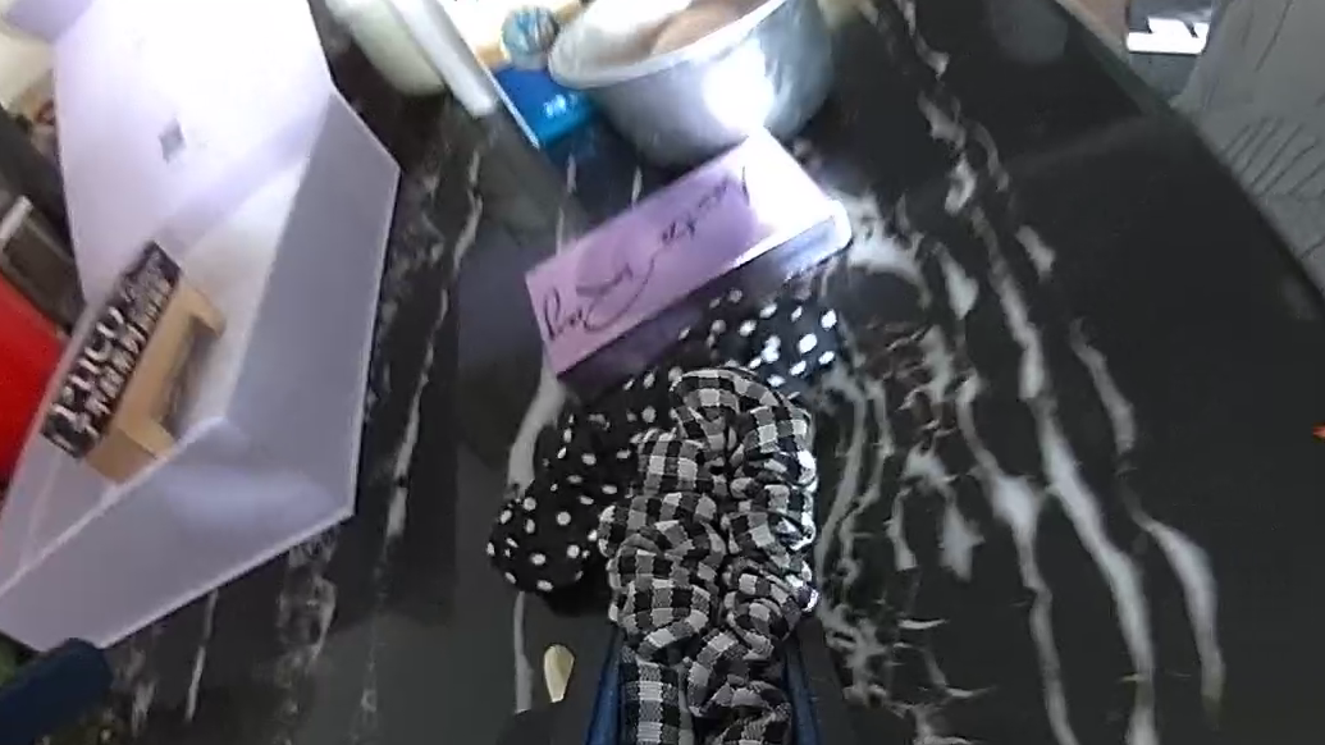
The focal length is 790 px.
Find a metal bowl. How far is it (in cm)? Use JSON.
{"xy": [688, 103], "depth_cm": 22.4}
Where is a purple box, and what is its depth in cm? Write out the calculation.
Position in the image: (744, 223)
Edges: (543, 342), (813, 182)
Span in the image = √((813 − 543)² + (342 − 182)²) = 314 px
True span ≈ 8.9 cm
Depth = focal length × true span ÷ span in the image = 790 × 8.9 ÷ 314 = 22.4 cm
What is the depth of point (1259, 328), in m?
0.151
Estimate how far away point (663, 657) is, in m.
0.113
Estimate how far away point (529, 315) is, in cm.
25.8
